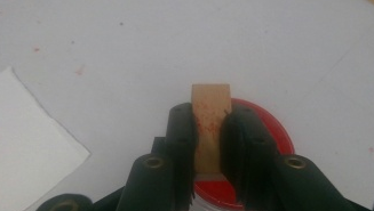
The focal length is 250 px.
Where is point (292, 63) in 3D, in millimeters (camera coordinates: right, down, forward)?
(94, -37, 222)

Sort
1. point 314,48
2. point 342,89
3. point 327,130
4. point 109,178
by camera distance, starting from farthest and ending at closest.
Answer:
1. point 314,48
2. point 342,89
3. point 327,130
4. point 109,178

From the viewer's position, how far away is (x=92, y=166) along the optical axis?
0.156 meters

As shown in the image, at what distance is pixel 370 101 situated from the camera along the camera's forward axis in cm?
20.6

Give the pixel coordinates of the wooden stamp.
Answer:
(211, 130)

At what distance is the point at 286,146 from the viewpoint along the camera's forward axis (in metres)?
0.160

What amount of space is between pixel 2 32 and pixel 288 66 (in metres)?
0.245

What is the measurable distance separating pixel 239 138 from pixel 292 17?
223mm

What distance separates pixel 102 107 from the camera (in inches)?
7.06

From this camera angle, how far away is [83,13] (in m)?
0.233

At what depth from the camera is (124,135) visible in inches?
6.67

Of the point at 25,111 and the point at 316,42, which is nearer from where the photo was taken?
the point at 25,111

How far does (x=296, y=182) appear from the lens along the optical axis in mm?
62

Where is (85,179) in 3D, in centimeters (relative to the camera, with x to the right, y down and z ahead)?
(-6.2, 4.6, 15.0)

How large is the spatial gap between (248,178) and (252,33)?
0.192m

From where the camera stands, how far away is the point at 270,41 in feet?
0.771

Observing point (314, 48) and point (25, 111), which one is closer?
point (25, 111)

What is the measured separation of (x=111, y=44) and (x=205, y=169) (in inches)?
6.35
